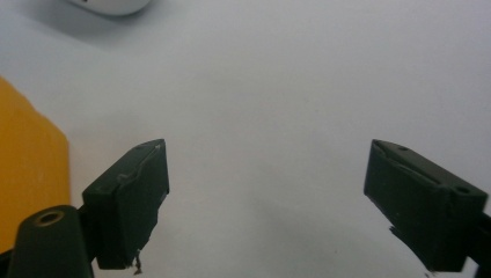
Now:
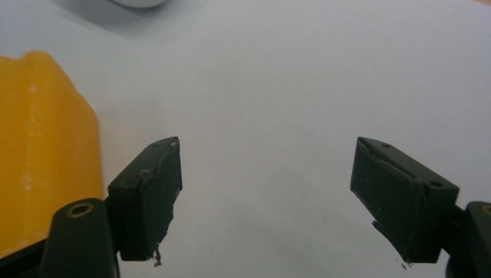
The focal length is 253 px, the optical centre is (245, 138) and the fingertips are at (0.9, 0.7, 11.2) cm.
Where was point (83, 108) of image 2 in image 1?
[45, 130]
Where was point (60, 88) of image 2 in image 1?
[9, 108]
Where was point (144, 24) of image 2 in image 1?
[123, 33]
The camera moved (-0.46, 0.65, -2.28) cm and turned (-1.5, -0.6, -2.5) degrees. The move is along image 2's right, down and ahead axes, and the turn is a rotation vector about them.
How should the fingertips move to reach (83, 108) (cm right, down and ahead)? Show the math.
In image 1: (45, 130)
Lens distortion: small
Without the rotation = (45, 130) rotated by (1.5, 0.6, 2.5) degrees = (50, 115)
Parallax in x = 50 - 83 = -33 px
Pixels from centre = 50 - 245 = -195 px
Depth = (focal length * move right - pixels from centre * move ahead) / parallax = (253 * (-0.46) - (-195) * (-2.28)) / (-33) = (-116.38 - 444.6) / (-33) = -560.98 / (-33) = 17.0 cm
Right of the camera = (x - centre x) * depth / focal length = (83 - 245) * 17.0 / 253 = -10.9 cm
Down from the camera = (y - centre y) * depth / focal length = (108 - 138) * 17.0 / 253 = -2.0 cm
From the fingertips = (right, down, depth) - fingertips = (-10.9, -2.0, 17.0) - (0.9, 0.7, 11.2) = (-11.8, -2.7, 5.8) cm
Is that point where the fingertips would close? no
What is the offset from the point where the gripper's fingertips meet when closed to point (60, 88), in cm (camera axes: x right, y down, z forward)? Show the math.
In image 1: (9, 108)
Lens distortion: small
Without the rotation = (9, 108) rotated by (1.5, 0.6, 2.5) degrees = (15, 91)
Parallax in x = 15 - 60 = -45 px
Pixels from centre = 15 - 245 = -230 px
Depth = (focal length * move right - pixels from centre * move ahead) / parallax = (253 * (-0.46) - (-230) * (-2.28)) / (-45) = (-116.38 - 524.4) / (-45) = -640.78 / (-45) = 14.2 cm
Right of the camera = (x - centre x) * depth / focal length = (60 - 245) * 14.2 / 253 = -10.4 cm
Down from the camera = (y - centre y) * depth / focal length = (88 - 138) * 14.2 / 253 = -2.8 cm
From the fingertips = (right, down, depth) - fingertips = (-10.4, -2.8, 14.2) - (0.9, 0.7, 11.2) = (-11.3, -3.5, 3.0) cm
Is that point where the fingertips would close? no
